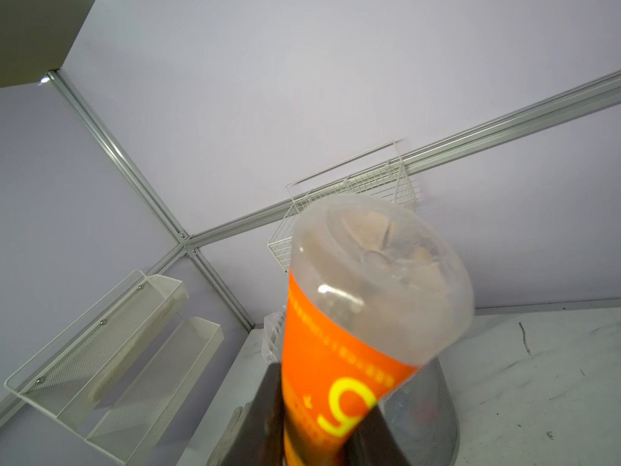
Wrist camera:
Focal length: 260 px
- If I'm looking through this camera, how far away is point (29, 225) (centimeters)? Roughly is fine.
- 61 centimeters
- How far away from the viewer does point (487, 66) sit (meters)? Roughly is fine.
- 0.39 meters
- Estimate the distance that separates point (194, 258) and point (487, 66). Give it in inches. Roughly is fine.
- 36 inches
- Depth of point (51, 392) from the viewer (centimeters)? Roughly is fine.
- 57 centimeters
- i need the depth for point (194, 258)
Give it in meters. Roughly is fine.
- 0.91 meters
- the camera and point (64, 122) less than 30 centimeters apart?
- no
